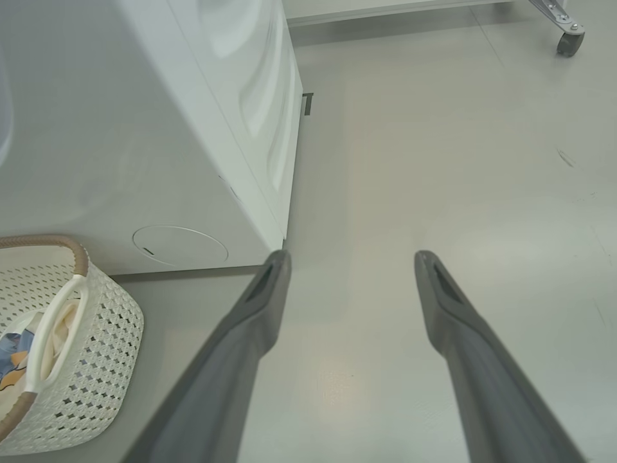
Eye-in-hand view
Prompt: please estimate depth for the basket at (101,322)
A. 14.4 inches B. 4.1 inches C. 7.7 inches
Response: A

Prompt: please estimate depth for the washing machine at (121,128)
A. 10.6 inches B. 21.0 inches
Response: A

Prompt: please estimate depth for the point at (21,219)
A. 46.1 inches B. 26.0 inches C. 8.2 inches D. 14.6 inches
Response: D

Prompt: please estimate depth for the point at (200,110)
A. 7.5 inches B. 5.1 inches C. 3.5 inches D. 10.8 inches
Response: D

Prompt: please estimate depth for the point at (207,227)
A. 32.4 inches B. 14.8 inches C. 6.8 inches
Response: B

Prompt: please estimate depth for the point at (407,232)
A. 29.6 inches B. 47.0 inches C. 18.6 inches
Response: C

